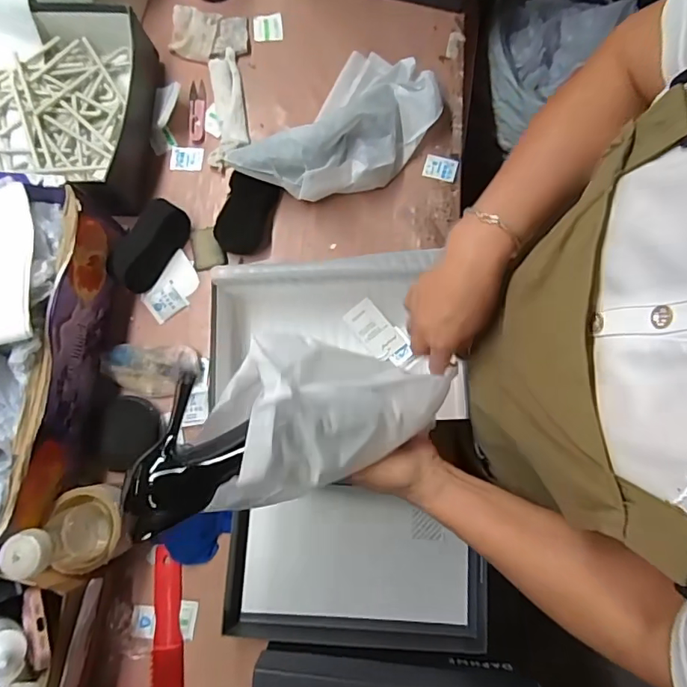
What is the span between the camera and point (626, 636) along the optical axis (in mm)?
343

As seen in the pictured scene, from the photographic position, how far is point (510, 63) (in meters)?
0.81

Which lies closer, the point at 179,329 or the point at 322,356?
the point at 322,356

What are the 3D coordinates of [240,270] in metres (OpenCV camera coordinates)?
(-0.121, -0.086, 0.579)

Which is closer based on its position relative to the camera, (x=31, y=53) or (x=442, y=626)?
(x=442, y=626)

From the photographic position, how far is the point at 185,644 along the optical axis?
622 millimetres

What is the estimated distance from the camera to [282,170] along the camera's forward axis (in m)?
0.63

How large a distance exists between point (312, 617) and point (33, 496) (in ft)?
1.16

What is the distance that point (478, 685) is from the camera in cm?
52.9

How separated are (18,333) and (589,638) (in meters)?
0.56

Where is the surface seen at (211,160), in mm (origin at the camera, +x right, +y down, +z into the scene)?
(-191, -265, 705)

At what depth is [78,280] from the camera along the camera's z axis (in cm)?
58.2

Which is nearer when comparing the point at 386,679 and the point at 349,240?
the point at 386,679

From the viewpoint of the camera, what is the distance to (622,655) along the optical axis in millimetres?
347

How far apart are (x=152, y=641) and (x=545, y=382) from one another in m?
0.57

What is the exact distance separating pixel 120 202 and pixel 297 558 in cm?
53.3

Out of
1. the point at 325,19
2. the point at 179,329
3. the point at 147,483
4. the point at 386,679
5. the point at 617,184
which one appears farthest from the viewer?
the point at 325,19

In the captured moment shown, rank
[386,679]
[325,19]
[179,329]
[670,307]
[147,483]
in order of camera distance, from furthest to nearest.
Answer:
1. [325,19]
2. [179,329]
3. [386,679]
4. [147,483]
5. [670,307]

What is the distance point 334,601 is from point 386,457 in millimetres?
299

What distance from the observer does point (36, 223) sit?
21.93 inches

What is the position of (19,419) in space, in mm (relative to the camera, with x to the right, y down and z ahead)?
(-339, 78, 528)

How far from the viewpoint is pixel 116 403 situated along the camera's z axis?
64.7 centimetres

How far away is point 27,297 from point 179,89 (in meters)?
0.37
